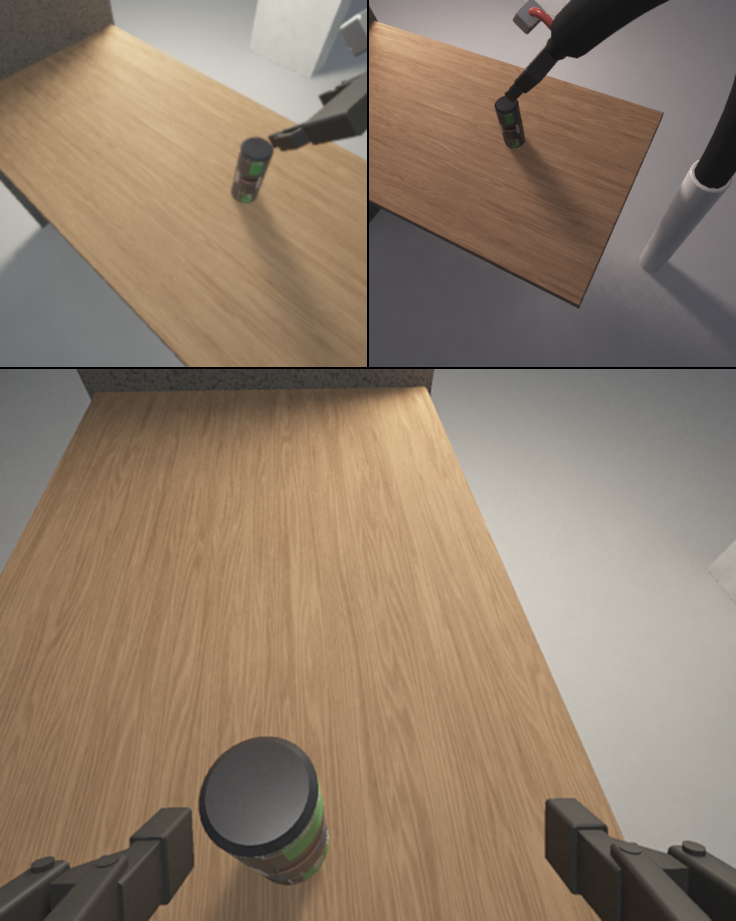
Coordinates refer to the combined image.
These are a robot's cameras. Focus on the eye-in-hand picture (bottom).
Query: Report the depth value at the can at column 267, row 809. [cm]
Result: It's 17.8 centimeters away.
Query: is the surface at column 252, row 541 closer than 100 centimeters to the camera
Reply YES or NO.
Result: YES.
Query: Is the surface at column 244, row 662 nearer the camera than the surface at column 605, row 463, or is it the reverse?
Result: Closer: the surface at column 244, row 662
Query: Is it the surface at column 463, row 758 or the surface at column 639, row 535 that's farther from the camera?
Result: The surface at column 639, row 535 is deeper.
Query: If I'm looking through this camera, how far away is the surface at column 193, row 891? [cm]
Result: Roughly 27.3 centimeters from the viewpoint.
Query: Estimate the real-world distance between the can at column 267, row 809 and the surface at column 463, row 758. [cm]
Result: About 19.7 centimeters apart.
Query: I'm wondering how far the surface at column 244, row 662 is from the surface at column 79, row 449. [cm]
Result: That's roughly 43.4 centimeters.
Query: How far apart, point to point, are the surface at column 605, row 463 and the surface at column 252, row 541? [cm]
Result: ~184.0 centimeters
